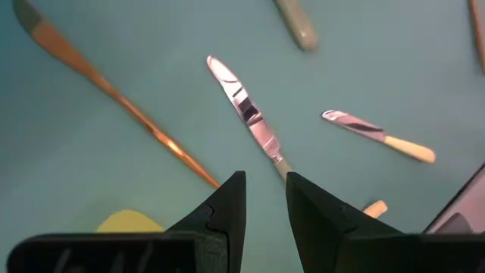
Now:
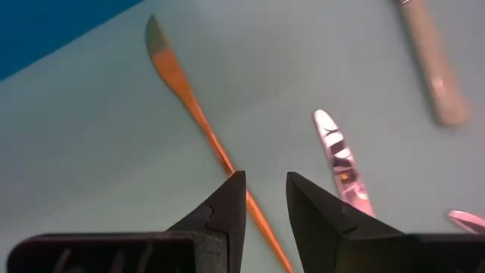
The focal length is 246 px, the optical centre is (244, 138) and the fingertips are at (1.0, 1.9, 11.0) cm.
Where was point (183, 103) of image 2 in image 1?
[86, 78]
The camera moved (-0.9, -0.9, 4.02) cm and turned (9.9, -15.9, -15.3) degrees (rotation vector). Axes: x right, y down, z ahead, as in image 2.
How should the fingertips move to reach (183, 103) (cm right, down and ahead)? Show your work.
In image 1: (86, 78)
Lens distortion: small
Without the rotation = (86, 78) rotated by (-9.9, 15.9, 15.3) degrees = (185, 100)
Shift in y = 100 - 103 = -3 px, too small to triangulate
Depth ≈ 16.4 cm
Right of the camera = (x - centre x) · depth / focal length = (183 - 244) · 16.4 / 246 = -4.1 cm
Down from the camera = (y - centre y) · depth / focal length = (103 - 138) · 16.4 / 246 = -2.3 cm
Offset = (right, down, depth) - fingertips = (-4.1, -2.3, 16.4) - (1.0, 1.9, 11.0) = (-5.1, -4.2, 5.4) cm
Would the fingertips close on that exact spot? no
